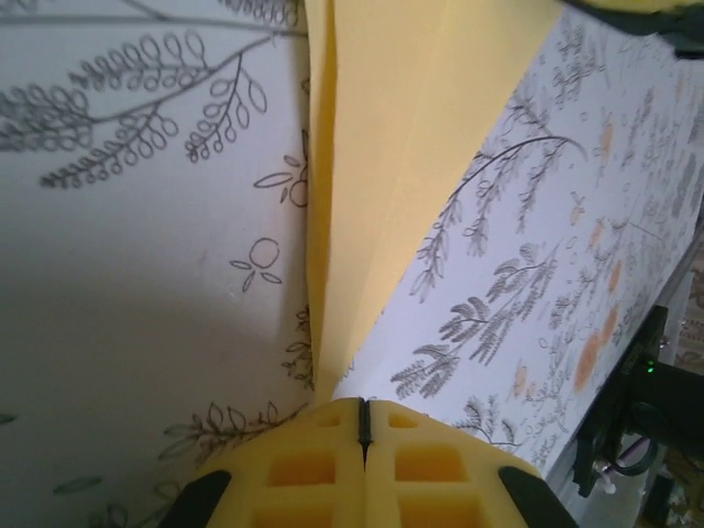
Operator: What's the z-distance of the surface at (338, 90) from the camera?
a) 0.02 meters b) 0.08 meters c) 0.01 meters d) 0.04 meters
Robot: b
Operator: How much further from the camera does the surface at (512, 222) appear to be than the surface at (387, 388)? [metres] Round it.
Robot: 0.03 meters.
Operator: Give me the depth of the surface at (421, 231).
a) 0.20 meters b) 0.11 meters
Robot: b
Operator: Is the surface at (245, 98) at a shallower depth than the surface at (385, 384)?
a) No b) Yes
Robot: b
